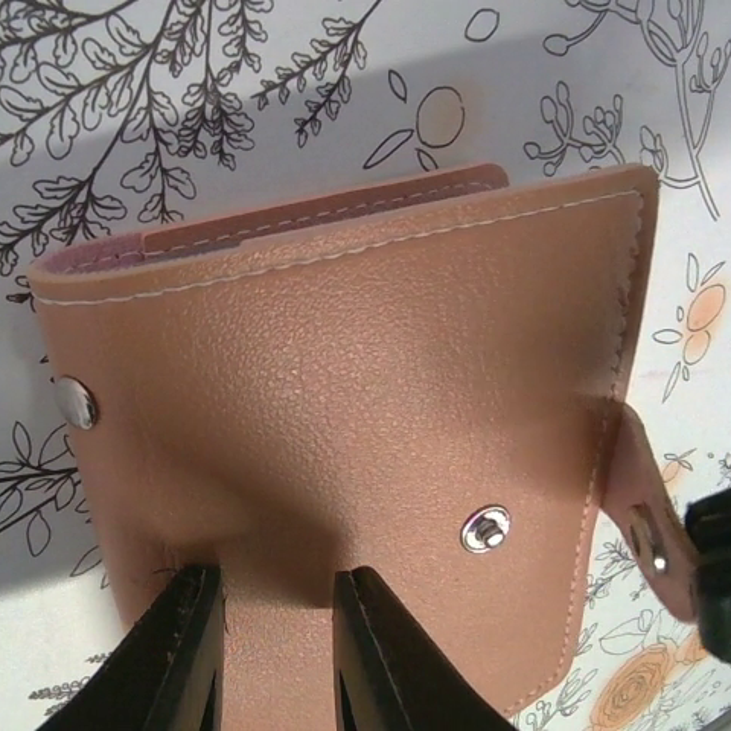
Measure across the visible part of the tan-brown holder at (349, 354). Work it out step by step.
Actual size ≈ 8.3 cm
Edge pixels: (93, 520), (629, 412)
Apparent size = √((629 − 93)² + (520 − 412)²) = 547 px
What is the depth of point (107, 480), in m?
0.082
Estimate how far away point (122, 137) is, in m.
0.079
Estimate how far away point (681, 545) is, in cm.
8.0
